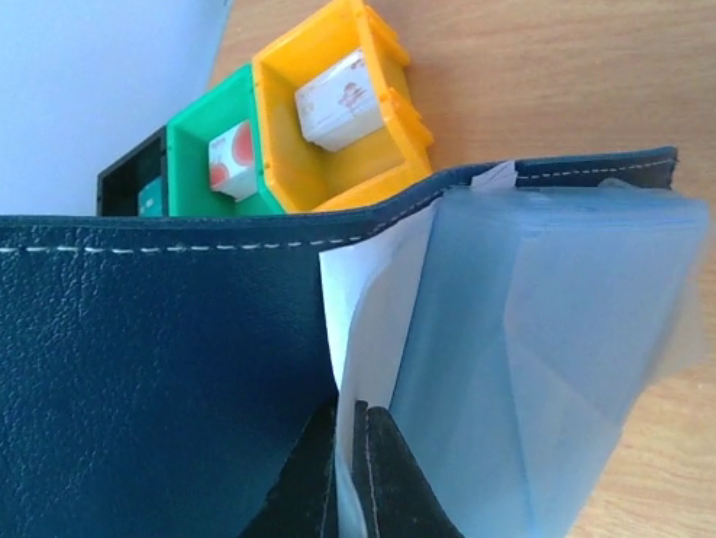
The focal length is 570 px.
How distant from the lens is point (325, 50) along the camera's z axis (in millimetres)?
491

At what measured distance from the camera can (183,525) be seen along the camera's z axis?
0.089 metres

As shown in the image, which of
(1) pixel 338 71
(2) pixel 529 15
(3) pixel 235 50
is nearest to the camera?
(2) pixel 529 15

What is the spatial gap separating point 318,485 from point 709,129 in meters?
0.374

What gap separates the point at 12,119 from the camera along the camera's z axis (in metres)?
0.582

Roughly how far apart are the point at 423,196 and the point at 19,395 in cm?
6.4

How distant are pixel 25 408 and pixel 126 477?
0.058ft

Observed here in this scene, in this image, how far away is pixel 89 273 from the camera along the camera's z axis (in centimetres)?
7.0

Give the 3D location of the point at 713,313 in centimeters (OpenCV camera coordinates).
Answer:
(20.2, 2.5, 32.6)

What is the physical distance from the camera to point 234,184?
1.821 feet

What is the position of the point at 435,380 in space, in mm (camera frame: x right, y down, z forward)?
(15, 21, 111)

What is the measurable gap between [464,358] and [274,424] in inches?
1.52

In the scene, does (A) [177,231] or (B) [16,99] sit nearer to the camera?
(A) [177,231]

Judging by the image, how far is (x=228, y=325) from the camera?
3.14 inches

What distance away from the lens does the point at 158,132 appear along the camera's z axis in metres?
0.572

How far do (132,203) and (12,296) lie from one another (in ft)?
2.015

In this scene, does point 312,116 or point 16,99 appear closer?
point 312,116

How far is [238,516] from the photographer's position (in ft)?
0.302

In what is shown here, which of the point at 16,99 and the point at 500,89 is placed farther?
the point at 16,99

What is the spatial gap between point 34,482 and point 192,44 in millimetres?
764

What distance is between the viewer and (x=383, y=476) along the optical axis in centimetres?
6.9

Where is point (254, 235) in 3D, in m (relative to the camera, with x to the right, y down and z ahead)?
(-0.014, -0.005, 0.077)

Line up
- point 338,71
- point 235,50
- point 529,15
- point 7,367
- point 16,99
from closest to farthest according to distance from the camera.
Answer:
point 7,367, point 529,15, point 338,71, point 16,99, point 235,50
